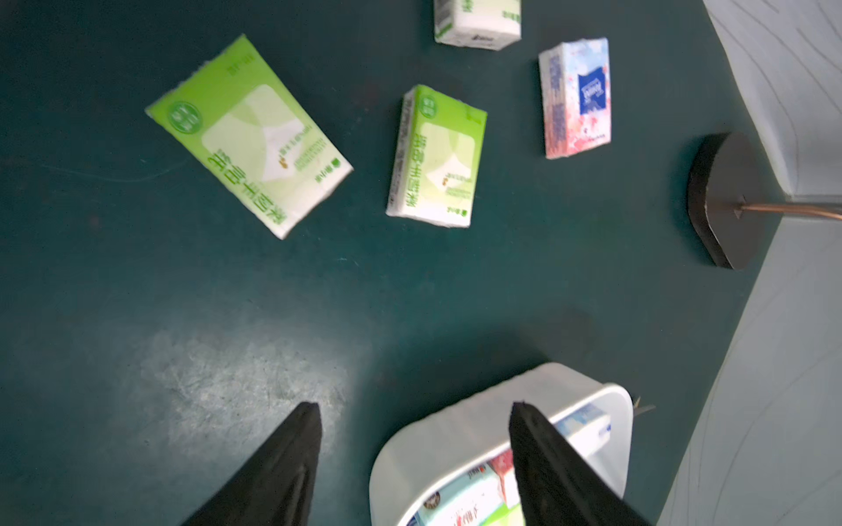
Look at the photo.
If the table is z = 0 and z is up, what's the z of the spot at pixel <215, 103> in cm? It's 2.9 cm up.
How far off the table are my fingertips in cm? The tips are 11.5 cm up.
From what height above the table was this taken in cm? It's 19.1 cm up.
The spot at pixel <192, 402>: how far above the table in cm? It's 0.0 cm up.
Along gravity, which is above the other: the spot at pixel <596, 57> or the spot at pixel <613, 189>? The spot at pixel <596, 57> is higher.
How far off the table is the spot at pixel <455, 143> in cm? Its height is 2.6 cm.
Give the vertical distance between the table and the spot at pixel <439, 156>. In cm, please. Its height is 2.7 cm.
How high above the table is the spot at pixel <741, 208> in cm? It's 2.0 cm up.
